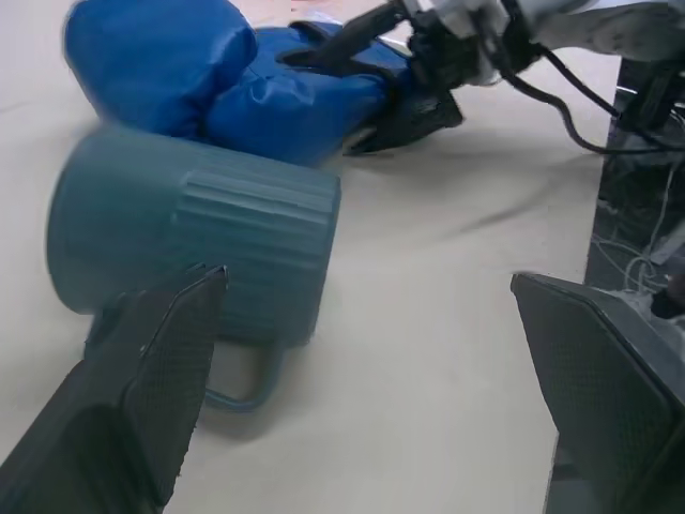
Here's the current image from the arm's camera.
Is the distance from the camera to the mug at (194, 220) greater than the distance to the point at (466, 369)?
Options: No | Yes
No
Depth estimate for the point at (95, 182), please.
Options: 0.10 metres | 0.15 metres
0.15 metres
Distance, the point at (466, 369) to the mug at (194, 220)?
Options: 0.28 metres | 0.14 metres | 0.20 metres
0.14 metres
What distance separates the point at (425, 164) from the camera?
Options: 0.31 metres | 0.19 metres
0.31 metres
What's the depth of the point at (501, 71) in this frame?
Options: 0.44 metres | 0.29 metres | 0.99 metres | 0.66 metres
0.29 metres
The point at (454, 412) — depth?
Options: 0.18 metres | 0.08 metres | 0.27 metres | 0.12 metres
0.18 metres
